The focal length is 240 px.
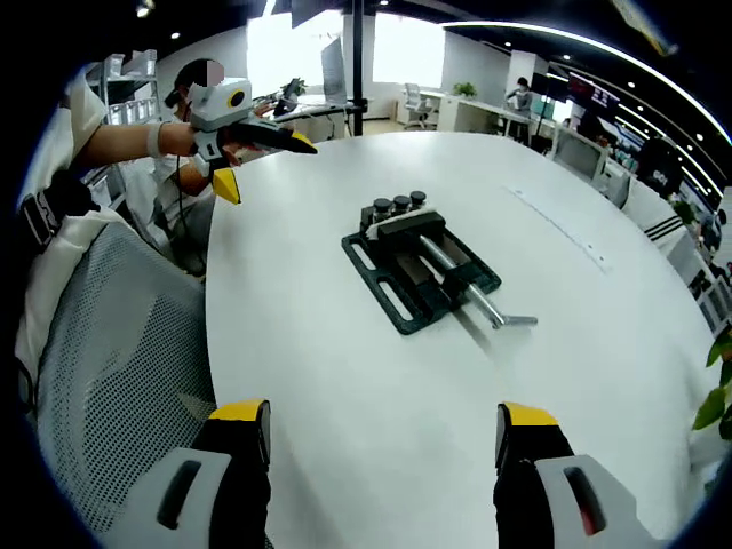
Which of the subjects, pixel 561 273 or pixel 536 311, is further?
pixel 561 273

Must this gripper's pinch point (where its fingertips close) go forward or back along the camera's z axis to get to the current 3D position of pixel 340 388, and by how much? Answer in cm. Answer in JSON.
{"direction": "forward", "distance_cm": 5.8}

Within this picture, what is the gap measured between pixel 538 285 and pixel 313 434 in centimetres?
29.8

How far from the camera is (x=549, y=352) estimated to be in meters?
0.20

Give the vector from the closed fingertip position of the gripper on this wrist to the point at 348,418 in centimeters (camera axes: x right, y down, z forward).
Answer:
(-2.6, 3.8, 4.3)

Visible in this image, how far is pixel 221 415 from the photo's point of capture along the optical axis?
0.10 meters

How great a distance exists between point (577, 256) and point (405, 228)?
1.029 ft

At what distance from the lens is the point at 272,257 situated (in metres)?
0.28

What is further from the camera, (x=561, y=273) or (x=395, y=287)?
(x=561, y=273)

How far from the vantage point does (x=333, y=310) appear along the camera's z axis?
233mm

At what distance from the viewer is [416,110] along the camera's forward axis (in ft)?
10.96

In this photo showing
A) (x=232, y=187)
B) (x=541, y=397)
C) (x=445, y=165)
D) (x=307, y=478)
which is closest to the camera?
(x=307, y=478)

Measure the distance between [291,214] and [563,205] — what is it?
59.1 cm

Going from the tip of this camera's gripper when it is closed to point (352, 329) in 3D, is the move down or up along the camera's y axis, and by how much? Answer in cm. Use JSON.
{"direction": "up", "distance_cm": 2.4}

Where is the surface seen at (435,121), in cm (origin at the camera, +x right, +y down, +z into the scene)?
(108.9, -310.1, 360.0)

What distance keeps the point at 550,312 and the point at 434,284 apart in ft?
0.51

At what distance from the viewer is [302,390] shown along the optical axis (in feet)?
0.59

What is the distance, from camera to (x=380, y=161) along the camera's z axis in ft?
1.61

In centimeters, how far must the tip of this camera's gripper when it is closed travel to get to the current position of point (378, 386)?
6.3

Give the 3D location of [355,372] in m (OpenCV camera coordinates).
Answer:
(-0.018, 0.070, 0.194)

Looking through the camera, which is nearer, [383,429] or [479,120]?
[383,429]

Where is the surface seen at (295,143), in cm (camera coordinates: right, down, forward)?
(-11.7, -21.1, 29.0)

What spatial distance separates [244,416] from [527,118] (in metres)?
4.58

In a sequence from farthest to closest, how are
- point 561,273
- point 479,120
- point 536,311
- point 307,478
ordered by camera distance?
point 479,120 → point 561,273 → point 536,311 → point 307,478

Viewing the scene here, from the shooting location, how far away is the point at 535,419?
0.336 feet

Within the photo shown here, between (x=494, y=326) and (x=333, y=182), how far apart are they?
1.218ft

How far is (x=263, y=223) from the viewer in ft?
1.09
